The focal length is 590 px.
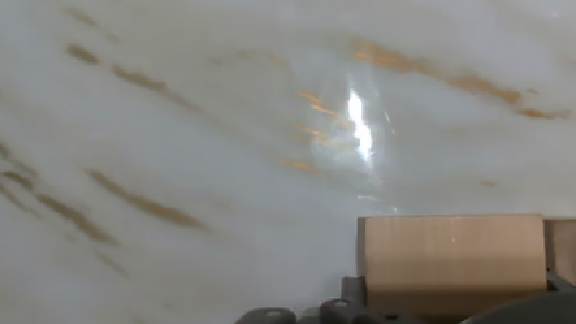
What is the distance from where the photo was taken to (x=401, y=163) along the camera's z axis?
0.324 meters

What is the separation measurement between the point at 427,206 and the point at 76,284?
19.6cm

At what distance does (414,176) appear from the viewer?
0.322 meters

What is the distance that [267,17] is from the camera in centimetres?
33.9

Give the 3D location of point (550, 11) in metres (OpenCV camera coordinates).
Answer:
(0.150, -0.086, 0.322)

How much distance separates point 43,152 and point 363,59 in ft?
0.612

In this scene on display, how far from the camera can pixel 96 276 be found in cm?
33.5

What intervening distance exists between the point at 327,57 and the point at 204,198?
0.105 metres

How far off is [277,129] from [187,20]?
82mm

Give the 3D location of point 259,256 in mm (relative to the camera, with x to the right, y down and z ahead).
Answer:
(-15, 52, 327)

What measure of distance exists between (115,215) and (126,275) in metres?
0.033

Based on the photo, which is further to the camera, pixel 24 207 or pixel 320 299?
pixel 24 207

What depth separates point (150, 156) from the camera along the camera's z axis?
339mm

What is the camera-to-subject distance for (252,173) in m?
0.332

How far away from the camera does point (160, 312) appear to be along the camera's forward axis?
330 millimetres

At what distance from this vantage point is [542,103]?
0.319 m

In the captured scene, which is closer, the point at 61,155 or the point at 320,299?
the point at 320,299

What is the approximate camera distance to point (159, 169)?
13.28 inches

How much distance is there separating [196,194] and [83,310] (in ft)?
0.281

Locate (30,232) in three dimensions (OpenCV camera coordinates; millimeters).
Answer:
(-140, 38, 341)

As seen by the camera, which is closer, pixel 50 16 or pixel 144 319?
pixel 144 319
